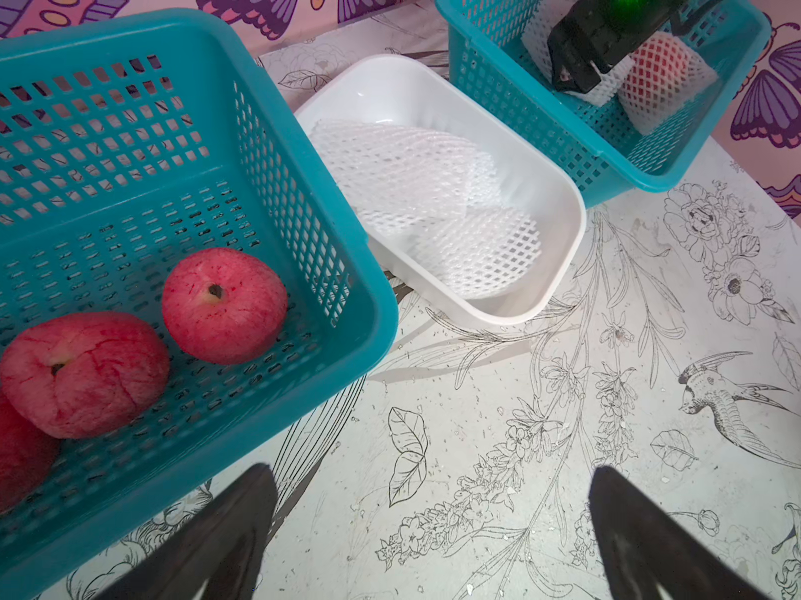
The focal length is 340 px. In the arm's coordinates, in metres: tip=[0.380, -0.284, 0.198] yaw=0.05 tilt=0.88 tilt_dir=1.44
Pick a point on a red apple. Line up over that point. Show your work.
Red apple: at (226, 296)
Spot straight below the gripper: (386, 457)
Offset right in the image: about -0.108 m
Offset up in the image: about 0.089 m
Image right, in the arm's axes = (cos(yaw), sin(yaw)) = (cos(0.05), sin(0.05)) = (0.999, 0.050)
Image up, in the arm's axes = (-sin(yaw), cos(yaw)) = (-0.050, 0.999)
Move = offset right * image right + offset up * image up = -0.108 * (0.999, 0.050) + 0.089 * (-0.050, 0.999) = (-0.112, 0.084) m
New position = tip + move = (0.380, -0.284) + (-0.112, 0.084) = (0.268, -0.200) m
Distance to move = sqrt((-0.112)^2 + 0.084^2) = 0.140 m
Lined up already (within 0.02 m)? 0.140 >= 0.02, so no
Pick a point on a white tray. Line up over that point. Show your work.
White tray: at (389, 90)
Spot straight below the gripper: (386, 457)
Offset right in the image: about -0.016 m
Offset up in the image: about 0.309 m
Image right, in the arm's axes = (cos(yaw), sin(yaw)) = (cos(0.05), sin(0.05)) = (0.999, 0.050)
Image up, in the arm's axes = (-sin(yaw), cos(yaw)) = (-0.050, 0.999)
Move = offset right * image right + offset up * image up = -0.016 * (0.999, 0.050) + 0.309 * (-0.050, 0.999) = (-0.031, 0.308) m
New position = tip + move = (0.380, -0.284) + (-0.031, 0.308) = (0.349, 0.024) m
Distance to move = sqrt((-0.031)^2 + 0.308^2) = 0.310 m
Lined up already (within 0.02 m)? 0.310 >= 0.02, so no
